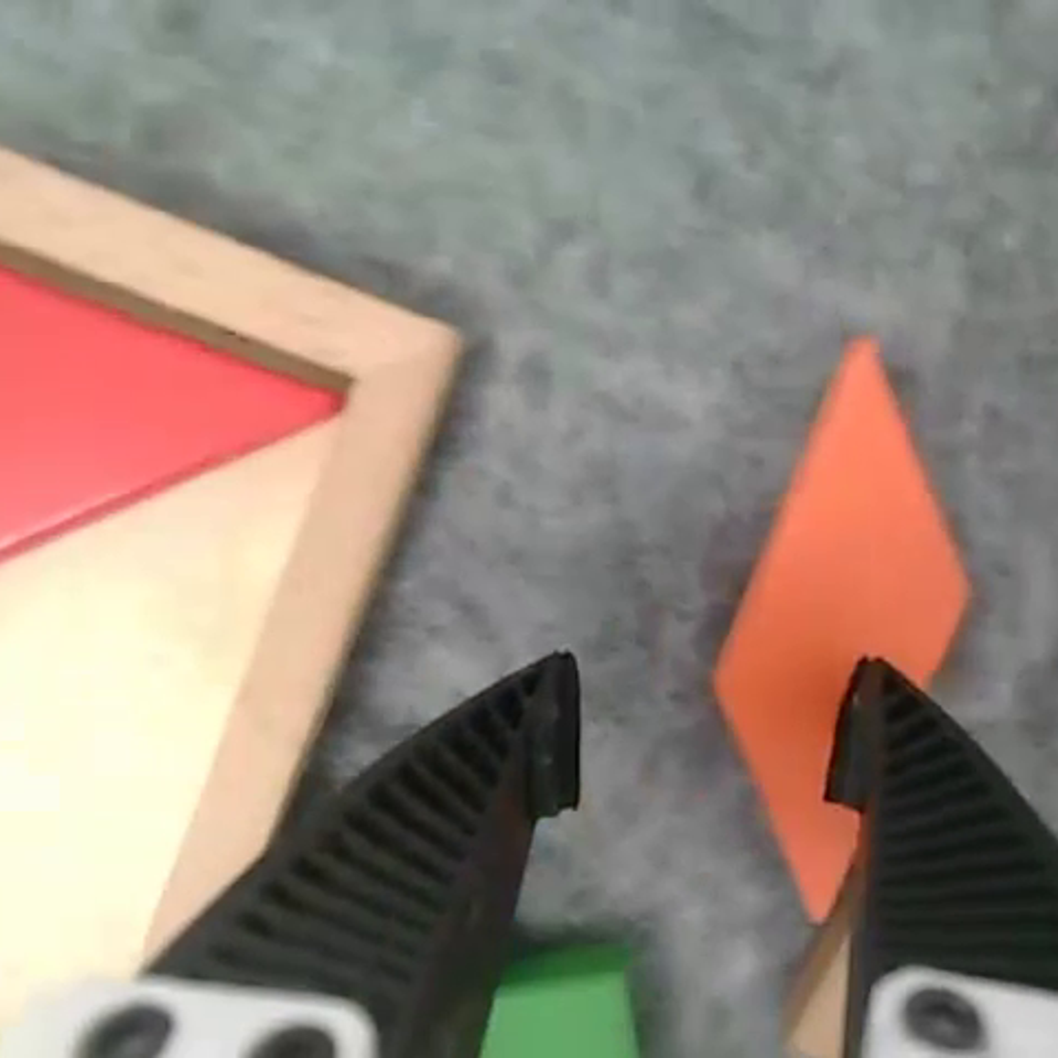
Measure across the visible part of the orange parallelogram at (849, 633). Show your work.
Actual span ~ 2.8 cm
Edges: (744, 590), (935, 669)
Span in the image = sqrt((935 - 744)**2 + (669 - 590)**2) = 207 px
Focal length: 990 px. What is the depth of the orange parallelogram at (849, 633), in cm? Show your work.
Distance = focal length * actual span / span in the image = 990 * 2.8 / 207 = 13.4 cm
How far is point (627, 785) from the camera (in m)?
0.14
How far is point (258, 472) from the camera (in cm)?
12.9
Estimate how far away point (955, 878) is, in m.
0.09
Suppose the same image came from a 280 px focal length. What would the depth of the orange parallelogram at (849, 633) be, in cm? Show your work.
Distance = focal length * actual span / span in the image = 280 * 2.8 / 207 = 3.8 cm
